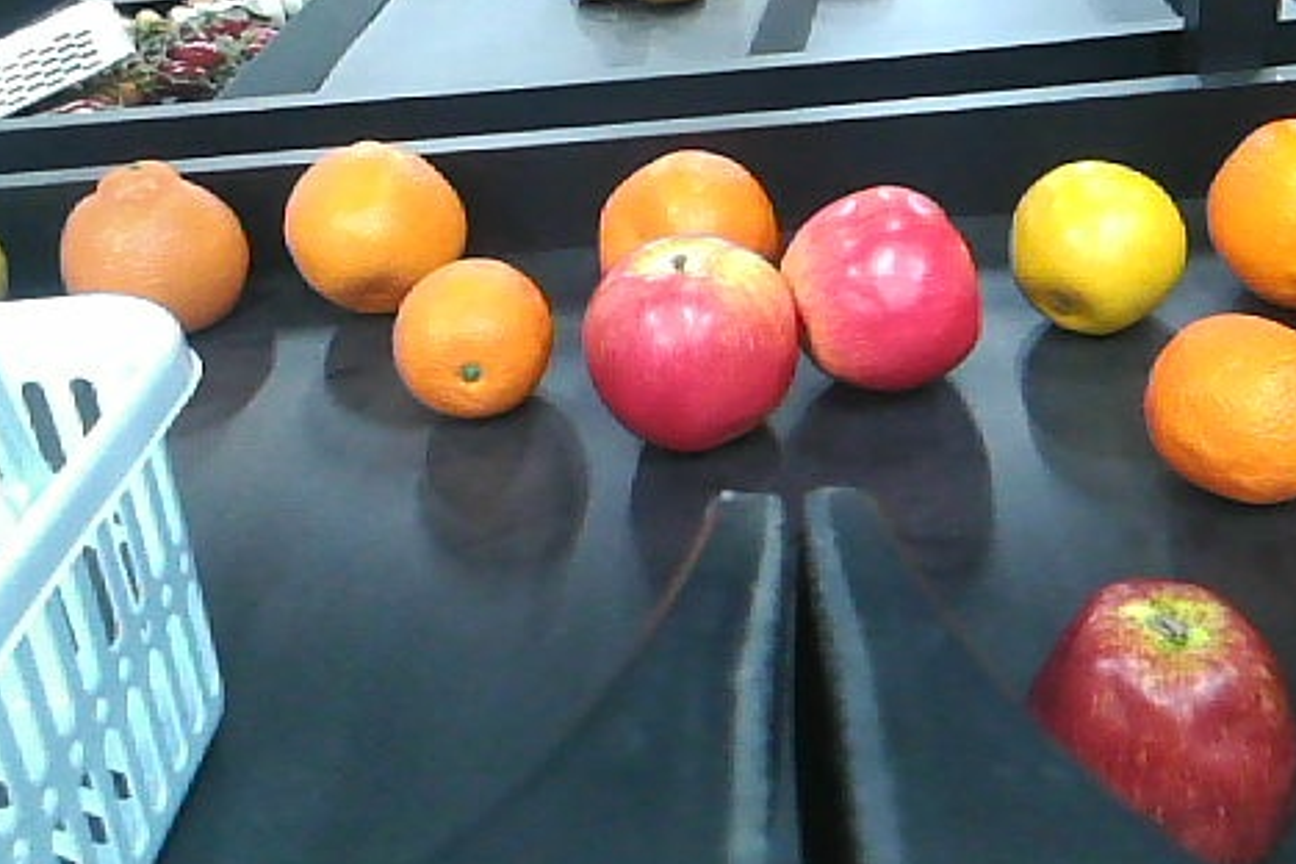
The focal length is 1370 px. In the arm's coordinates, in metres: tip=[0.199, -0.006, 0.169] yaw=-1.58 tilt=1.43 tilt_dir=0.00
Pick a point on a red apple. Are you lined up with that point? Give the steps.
Red apple: pixel (1161, 690)
Spot straight below the gripper: below the image
Offset right in the image ≈ 0.091 m
Offset up in the image ≈ 0.168 m
Image right, in the arm's axes = (cos(yaw), sin(yaw)) = (cos(-1.58), sin(-1.58)) = (-0.009, -1.000)
Image up, in the arm's axes = (-sin(yaw), cos(yaw)) = (1.000, -0.009)
Move = offset right × image right + offset up × image up = 0.091 × (-0.009, -1.000) + 0.168 × (1.000, -0.009) = (0.167, -0.093) m
Target = tip + move = (0.199, -0.006) + (0.167, -0.093) = (0.366, -0.099) m
Length of the move = √(0.167² + (-0.093)²) = 0.191 m
Lined up (within 0.02 m)? 0.191 ≥ 0.02, so no
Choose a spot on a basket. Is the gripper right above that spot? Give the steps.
Basket: pixel (59, 663)
Spot straight below the gripper: below the image
Offset right in the image ≈ -0.194 m
Offset up in the image ≈ 0.173 m
Image right, in the arm's axes = (cos(yaw), sin(yaw)) = (cos(-1.58), sin(-1.58)) = (-0.009, -1.000)
Image up, in the arm's axes = (-sin(yaw), cos(yaw)) = (1.000, -0.009)
Move = offset right × image right + offset up × image up = -0.194 × (-0.009, -1.000) + 0.173 × (1.000, -0.009) = (0.175, 0.192) m
Target = tip + move = (0.199, -0.006) + (0.175, 0.192) = (0.374, 0.186) m
Length of the move = √(0.175² + 0.192²) = 0.260 m
Lined up (within 0.02 m)? 0.260 ≥ 0.02, so no
